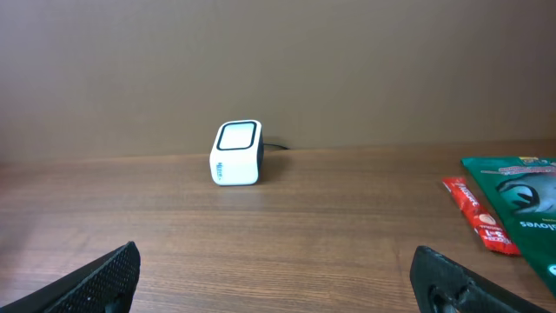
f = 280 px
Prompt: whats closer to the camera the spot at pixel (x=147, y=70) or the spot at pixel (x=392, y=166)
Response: The spot at pixel (x=392, y=166).

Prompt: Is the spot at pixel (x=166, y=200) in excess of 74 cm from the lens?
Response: No.

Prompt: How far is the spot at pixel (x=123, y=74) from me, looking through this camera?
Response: Approximately 62.7 cm.

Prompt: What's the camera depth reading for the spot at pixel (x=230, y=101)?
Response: Approximately 61.6 cm.

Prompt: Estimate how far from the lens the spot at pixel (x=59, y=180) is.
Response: Approximately 65.3 cm.

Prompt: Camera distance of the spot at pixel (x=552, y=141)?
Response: Approximately 53.7 cm.

